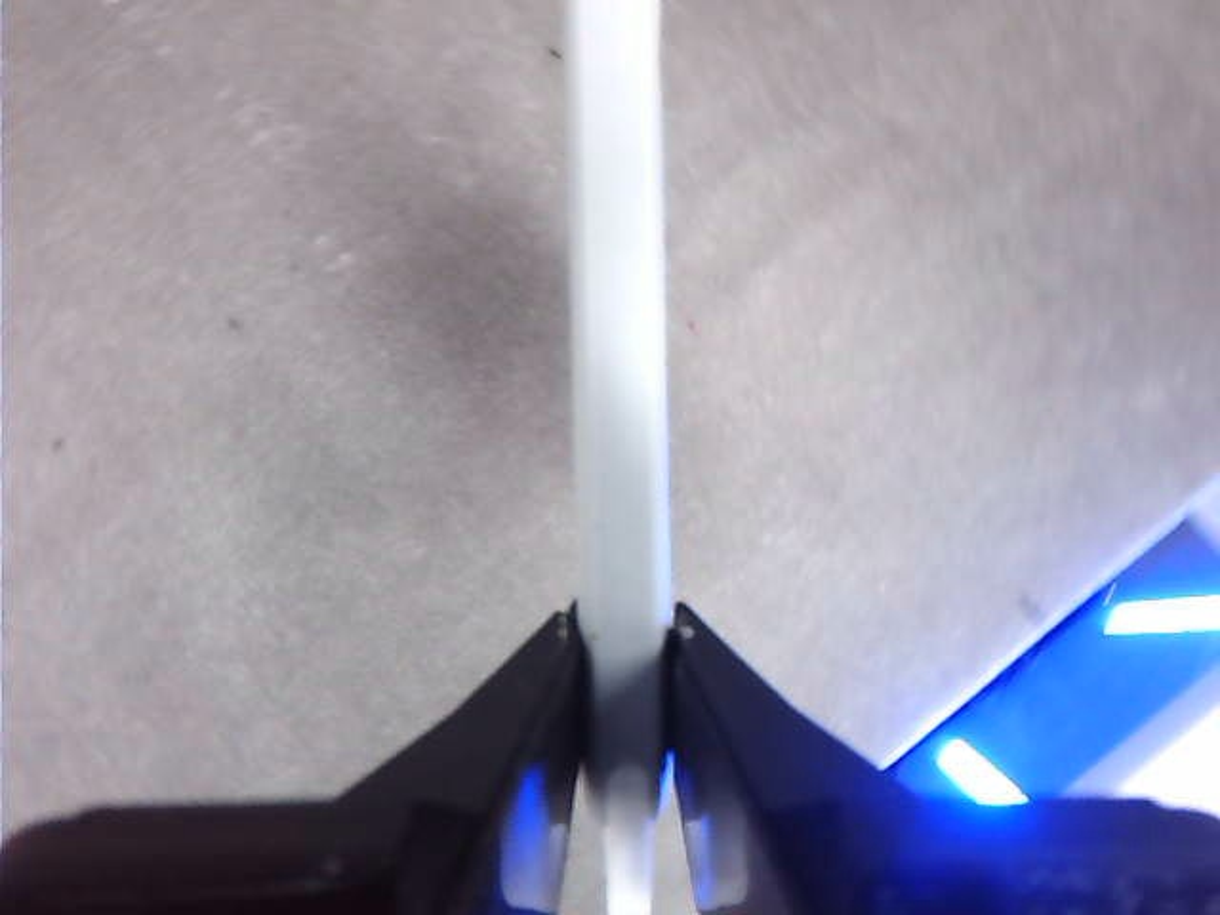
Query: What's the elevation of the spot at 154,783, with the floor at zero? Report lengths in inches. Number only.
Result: 0
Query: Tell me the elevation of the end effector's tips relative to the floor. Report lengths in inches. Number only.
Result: 6
